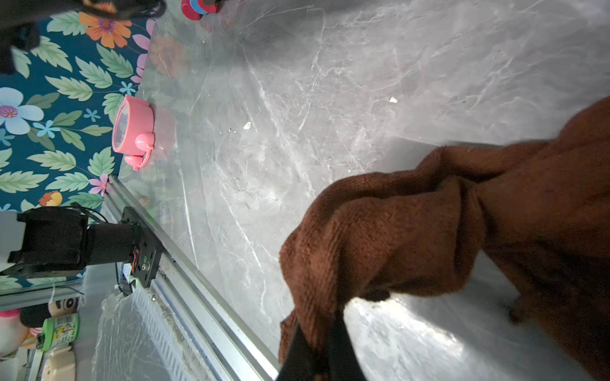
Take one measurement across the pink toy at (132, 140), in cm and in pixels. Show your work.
Actual span: about 13.2 cm
Endpoints: (128, 163), (140, 99)
Apparent span = sqrt((140 - 128)^2 + (163 - 99)^2) = 65 px
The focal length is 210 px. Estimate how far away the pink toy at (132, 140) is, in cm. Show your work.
Distance = focal length * actual span / apparent span = 210 * 13.2 / 65 = 42.6 cm
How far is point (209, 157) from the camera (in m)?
0.310
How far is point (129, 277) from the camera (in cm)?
40.8
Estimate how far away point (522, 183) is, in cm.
10.1
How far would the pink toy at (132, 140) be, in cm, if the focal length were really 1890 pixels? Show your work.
Distance = focal length * actual span / apparent span = 1890 * 13.2 / 65 = 383.8 cm
